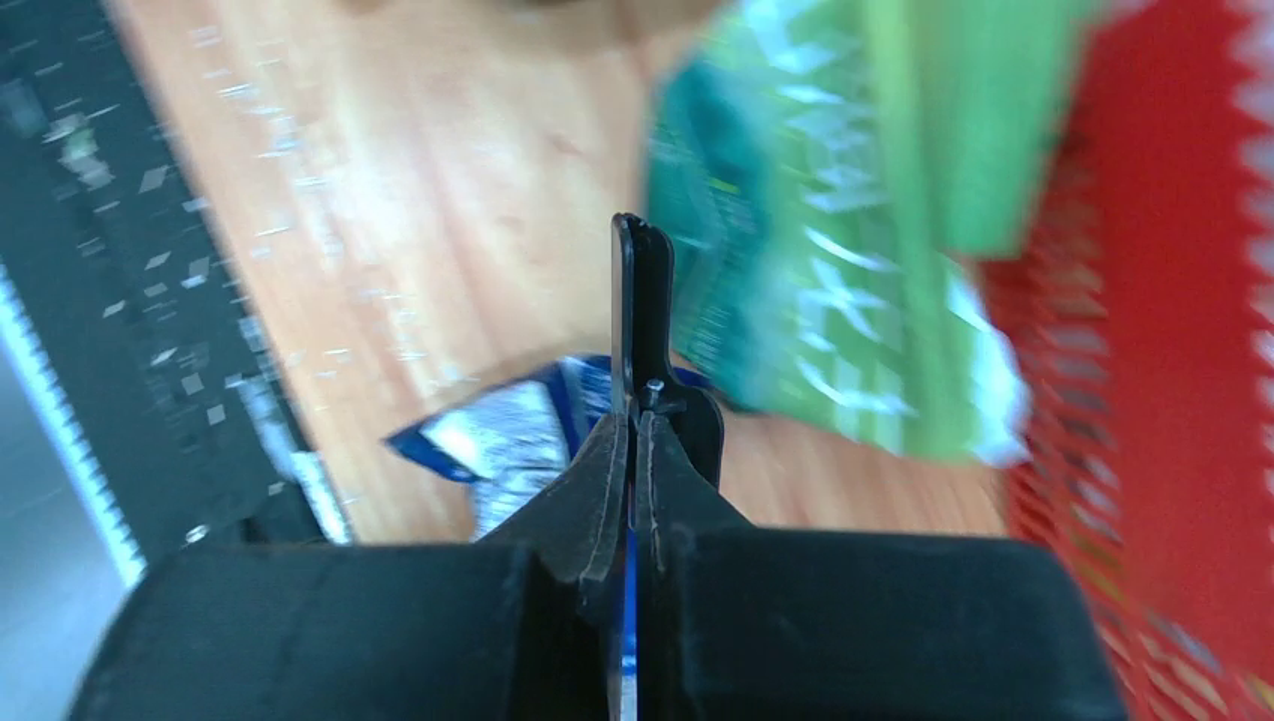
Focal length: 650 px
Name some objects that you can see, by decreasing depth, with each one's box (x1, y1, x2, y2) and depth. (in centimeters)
- blue and white packet: [388, 354, 635, 719], 30.4 cm
- red plastic basket: [986, 0, 1274, 719], 26.1 cm
- green plastic bag: [648, 0, 1092, 460], 22.2 cm

